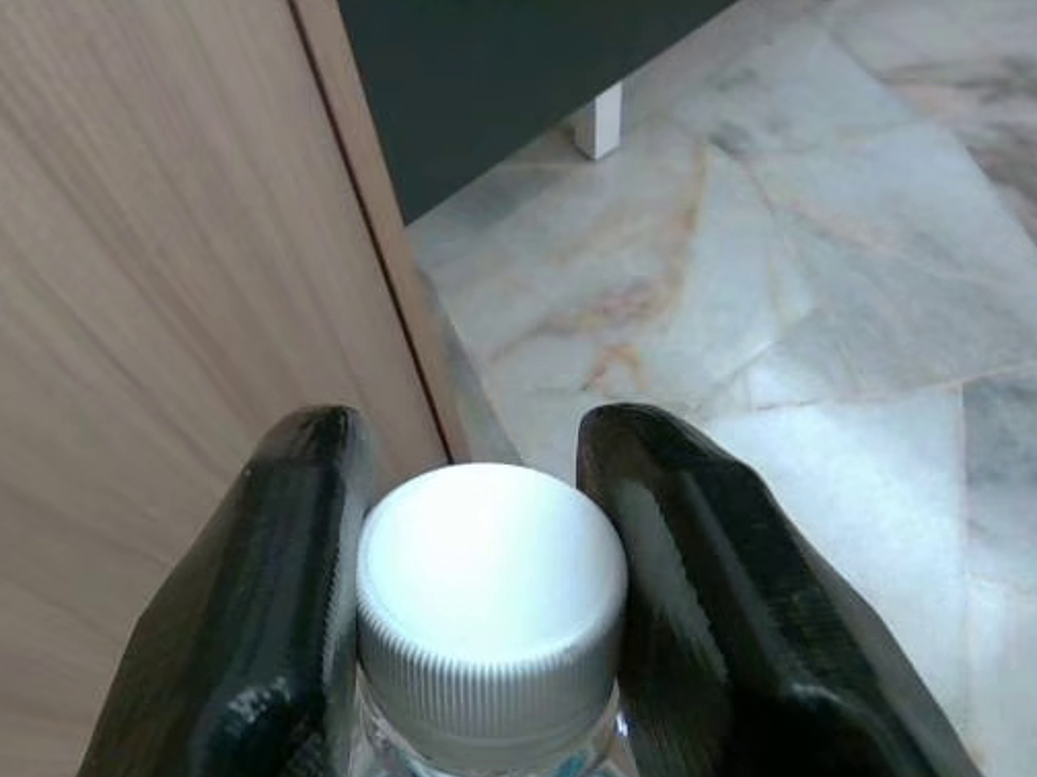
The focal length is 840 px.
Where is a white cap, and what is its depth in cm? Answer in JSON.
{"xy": [490, 584], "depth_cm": 7.8}
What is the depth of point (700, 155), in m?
0.969
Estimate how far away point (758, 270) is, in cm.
88.4
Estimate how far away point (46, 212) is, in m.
0.289
